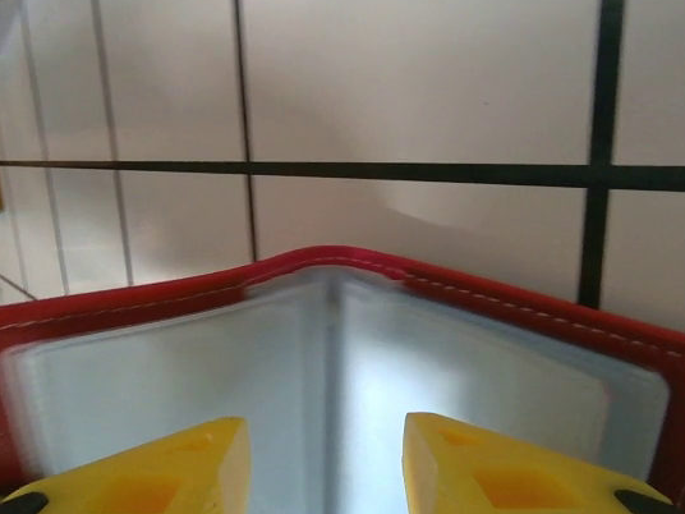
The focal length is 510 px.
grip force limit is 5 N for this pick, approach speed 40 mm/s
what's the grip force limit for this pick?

5 N

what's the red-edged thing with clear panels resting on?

white tiled surface

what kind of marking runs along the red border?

a line of light stitching

distance camera the pale pockets seen at column 189, row 379
Give it in cm.

It's about 11cm away.

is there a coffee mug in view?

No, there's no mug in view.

